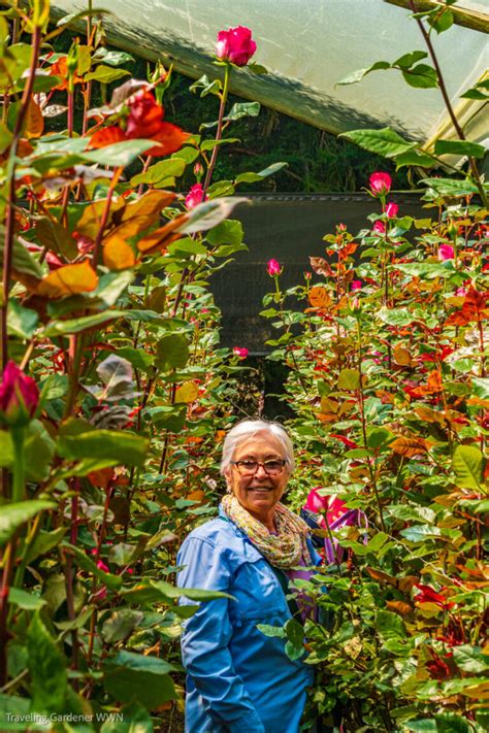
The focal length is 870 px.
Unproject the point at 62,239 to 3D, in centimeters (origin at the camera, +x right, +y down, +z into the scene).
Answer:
(-14, -10, 69)

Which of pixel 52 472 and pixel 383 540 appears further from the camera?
pixel 383 540

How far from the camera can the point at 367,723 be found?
1.61m

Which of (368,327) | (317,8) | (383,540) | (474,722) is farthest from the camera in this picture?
(317,8)

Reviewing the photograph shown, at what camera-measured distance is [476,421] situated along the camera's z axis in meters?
1.29

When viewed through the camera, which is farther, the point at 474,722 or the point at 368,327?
the point at 368,327

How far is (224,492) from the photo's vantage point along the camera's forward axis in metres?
4.81

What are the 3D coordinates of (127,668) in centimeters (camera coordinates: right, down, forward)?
(-9, 24, 69)

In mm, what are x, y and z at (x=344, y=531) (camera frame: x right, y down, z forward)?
(187, 310, 1638)

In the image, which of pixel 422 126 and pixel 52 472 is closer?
pixel 52 472

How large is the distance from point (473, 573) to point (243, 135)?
7.03m

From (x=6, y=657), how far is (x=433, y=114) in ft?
18.0

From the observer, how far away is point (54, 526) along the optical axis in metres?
0.81

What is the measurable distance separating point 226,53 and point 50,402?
2.46ft

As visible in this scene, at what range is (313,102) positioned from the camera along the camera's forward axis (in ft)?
20.5

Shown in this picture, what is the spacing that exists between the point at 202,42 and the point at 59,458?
19.7ft

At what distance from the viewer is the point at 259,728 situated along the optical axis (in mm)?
1889

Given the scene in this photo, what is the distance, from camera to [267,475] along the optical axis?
228cm

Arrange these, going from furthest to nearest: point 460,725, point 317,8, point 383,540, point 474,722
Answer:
1. point 317,8
2. point 383,540
3. point 474,722
4. point 460,725

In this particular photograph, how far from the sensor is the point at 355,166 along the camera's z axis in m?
7.46

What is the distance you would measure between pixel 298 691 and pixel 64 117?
5182 millimetres

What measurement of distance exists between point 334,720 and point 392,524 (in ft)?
1.95

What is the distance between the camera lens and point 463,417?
1396 millimetres
